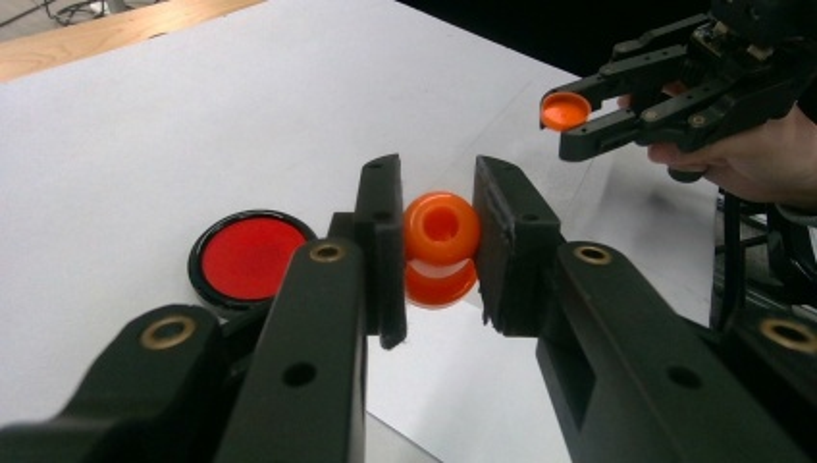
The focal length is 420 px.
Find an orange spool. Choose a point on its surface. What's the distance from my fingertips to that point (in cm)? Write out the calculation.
Where the fingertips would meet: pixel (426, 213), depth ~ 10.8 cm
Orange spool: pixel (440, 220), depth ~ 10.3 cm
Ahead = object depth - fingertip depth = 10.3 - 10.8 = -0.5 cm
Right of the fingertips ~ 0.3 cm
Down from the fingertips ~ 0.2 cm
Distance = sqrt(ahead**2 + right**2 + down**2) = sqrt((-0.5)**2 + 0.3**2 + 0.2**2) = 0.6 cm
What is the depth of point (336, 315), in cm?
6.1
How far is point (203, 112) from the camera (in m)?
0.317
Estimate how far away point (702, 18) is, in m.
0.247
